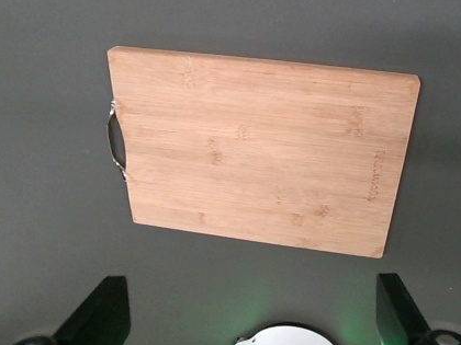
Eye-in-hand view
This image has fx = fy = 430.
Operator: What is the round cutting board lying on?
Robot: The cutting board is rectangular, not round, and it lies on a plain dark grey surface.
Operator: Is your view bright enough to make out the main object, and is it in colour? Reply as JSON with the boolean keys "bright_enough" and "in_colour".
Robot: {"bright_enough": true, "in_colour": true}
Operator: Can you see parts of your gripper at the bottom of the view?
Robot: Yes, on both sides.
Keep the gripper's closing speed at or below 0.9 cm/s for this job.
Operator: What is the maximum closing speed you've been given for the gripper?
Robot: 0.9 cm/s
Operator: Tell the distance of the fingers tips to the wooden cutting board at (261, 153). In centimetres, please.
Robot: 32.7 centimeters.
